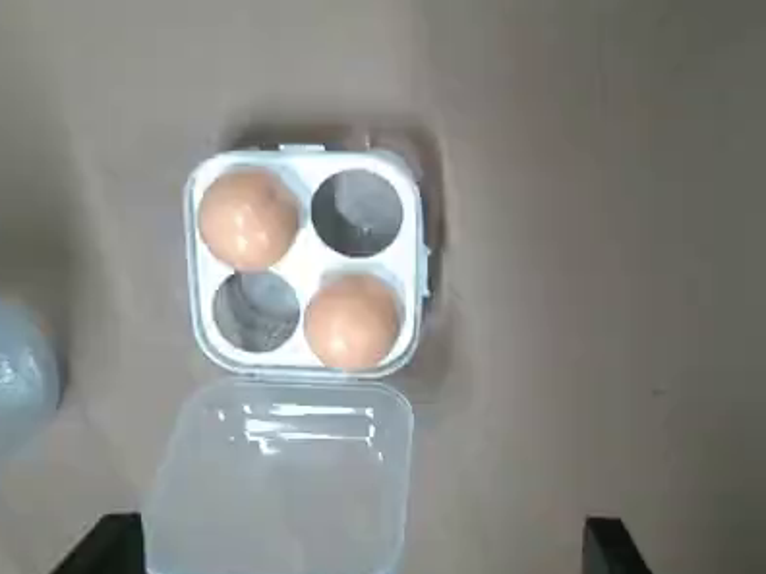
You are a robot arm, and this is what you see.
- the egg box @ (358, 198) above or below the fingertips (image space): Above.
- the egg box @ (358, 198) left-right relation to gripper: Left.
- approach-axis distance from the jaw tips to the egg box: 7.5 inches.
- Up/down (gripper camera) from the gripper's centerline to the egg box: Up.
